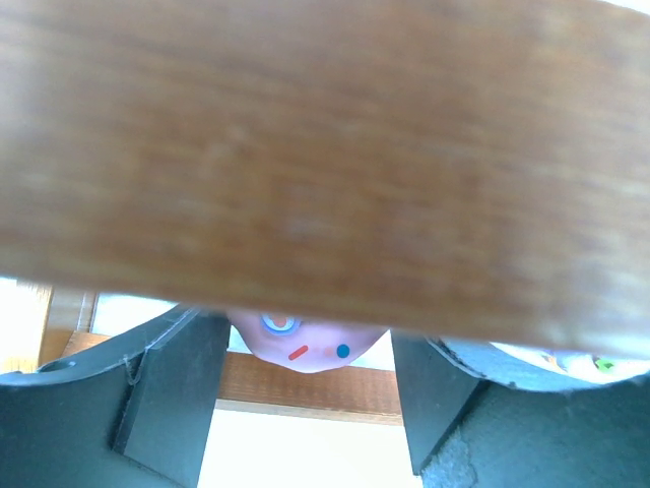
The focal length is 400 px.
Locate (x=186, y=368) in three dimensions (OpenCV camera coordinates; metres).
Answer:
(-0.035, 0.031, 0.102)

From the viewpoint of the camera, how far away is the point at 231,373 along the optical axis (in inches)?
5.77

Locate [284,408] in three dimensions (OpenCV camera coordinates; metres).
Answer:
(-0.014, 0.058, 0.144)

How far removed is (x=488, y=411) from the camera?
61mm

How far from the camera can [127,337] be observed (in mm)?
92

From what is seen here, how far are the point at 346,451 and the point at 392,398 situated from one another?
0.04 meters

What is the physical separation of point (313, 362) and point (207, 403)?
0.03 meters

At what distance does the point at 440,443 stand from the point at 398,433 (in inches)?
3.90

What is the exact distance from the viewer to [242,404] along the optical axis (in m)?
0.14

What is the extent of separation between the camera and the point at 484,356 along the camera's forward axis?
0.272ft

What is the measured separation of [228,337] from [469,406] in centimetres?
9.5

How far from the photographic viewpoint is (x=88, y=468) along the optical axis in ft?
0.21

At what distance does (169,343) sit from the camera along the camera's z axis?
0.09 metres

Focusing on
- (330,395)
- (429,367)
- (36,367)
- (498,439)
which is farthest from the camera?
(330,395)

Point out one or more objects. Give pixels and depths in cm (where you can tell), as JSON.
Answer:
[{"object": "pink toy", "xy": [306, 349], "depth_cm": 12.5}, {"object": "shelf bar", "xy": [325, 153]}]

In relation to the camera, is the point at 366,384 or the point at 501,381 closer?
the point at 501,381

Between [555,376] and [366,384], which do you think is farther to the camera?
[366,384]

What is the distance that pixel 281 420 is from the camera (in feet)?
0.55
